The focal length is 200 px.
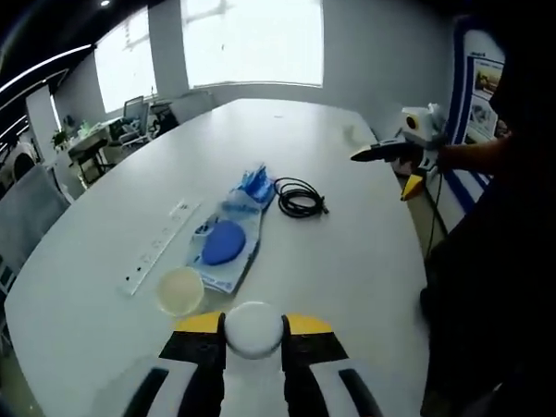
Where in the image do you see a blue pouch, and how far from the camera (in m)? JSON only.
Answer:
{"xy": [225, 243], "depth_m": 0.372}

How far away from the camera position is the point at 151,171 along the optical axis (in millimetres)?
648

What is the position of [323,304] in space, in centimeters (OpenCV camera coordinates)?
(7.8, 15.9, 29.5)

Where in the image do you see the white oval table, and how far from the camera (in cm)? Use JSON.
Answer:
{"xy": [281, 131], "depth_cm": 87.3}

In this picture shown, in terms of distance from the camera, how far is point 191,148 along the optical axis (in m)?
0.768

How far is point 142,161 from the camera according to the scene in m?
0.733

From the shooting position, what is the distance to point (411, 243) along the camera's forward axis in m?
0.386

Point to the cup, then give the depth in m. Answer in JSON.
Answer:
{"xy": [181, 290], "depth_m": 0.237}

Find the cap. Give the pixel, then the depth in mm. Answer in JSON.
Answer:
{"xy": [253, 329], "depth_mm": 85}

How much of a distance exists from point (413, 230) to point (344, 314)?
0.301 metres

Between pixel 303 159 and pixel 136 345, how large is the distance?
690 mm

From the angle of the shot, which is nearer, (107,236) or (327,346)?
(327,346)

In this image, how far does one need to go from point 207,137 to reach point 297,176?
21.26 inches

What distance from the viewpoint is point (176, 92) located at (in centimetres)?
226.3

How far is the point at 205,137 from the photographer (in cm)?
85.9

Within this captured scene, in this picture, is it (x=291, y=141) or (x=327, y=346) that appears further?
(x=291, y=141)

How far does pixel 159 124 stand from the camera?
1.947 meters

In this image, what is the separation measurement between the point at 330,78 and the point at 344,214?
76.63 inches

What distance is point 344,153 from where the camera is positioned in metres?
0.716

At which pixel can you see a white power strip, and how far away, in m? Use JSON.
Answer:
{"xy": [160, 249], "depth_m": 0.377}

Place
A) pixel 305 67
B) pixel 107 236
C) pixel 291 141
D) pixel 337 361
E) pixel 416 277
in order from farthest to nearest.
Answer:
pixel 305 67 → pixel 291 141 → pixel 107 236 → pixel 416 277 → pixel 337 361

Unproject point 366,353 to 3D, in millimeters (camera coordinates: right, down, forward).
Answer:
(146, 222, 223)

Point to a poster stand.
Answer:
[480,90]
